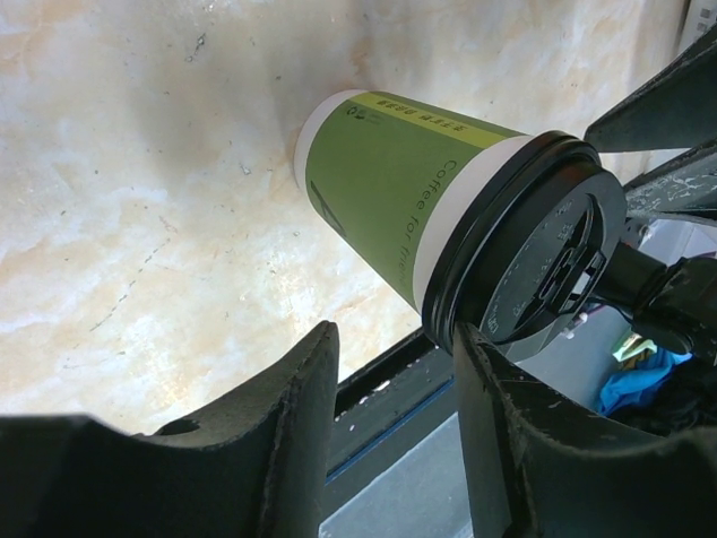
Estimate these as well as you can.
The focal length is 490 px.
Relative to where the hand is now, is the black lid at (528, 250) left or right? right
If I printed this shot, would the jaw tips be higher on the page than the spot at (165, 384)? yes
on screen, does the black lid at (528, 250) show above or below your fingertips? above
